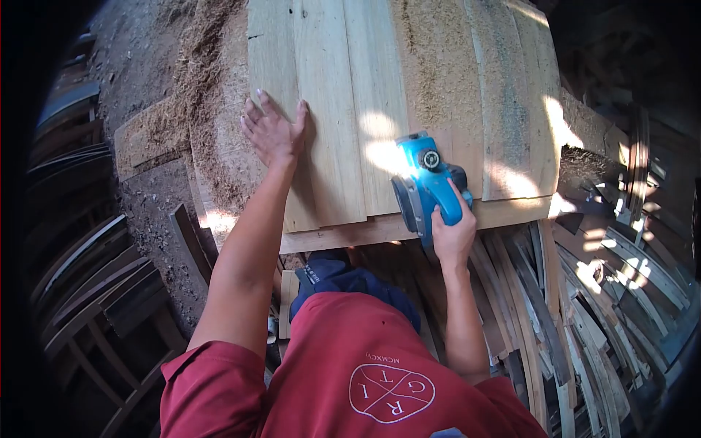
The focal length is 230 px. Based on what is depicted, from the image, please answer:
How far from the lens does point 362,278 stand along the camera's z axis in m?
0.633

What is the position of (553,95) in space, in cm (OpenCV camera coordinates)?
(58.6, -41.6, 42.4)

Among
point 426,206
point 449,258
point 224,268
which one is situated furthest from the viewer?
point 426,206

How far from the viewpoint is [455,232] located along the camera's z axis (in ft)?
1.227

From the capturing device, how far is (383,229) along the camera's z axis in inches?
22.45

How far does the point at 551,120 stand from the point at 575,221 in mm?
1768

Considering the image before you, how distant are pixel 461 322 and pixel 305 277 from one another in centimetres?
40.4

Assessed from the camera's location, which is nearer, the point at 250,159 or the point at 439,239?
the point at 439,239

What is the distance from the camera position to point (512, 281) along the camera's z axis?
123.4 centimetres

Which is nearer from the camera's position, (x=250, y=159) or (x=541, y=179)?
(x=250, y=159)

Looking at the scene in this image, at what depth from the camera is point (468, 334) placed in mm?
350

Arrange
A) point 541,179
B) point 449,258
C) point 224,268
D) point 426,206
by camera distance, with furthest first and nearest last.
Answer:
1. point 541,179
2. point 426,206
3. point 449,258
4. point 224,268

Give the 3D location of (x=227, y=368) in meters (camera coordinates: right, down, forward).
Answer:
(-0.122, 0.123, 0.140)

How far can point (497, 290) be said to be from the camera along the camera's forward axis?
46.99 inches

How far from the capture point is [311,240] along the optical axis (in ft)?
1.829

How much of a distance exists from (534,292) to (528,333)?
31.0 centimetres

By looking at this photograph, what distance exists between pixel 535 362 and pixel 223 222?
172.2 centimetres

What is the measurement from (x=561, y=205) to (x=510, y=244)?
76.3 cm

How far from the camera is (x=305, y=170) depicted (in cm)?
46.1

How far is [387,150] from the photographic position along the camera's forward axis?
0.467 m

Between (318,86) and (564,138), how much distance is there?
0.803 m

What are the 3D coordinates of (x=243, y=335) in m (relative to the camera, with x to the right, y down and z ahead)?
(-0.119, 0.103, 0.174)
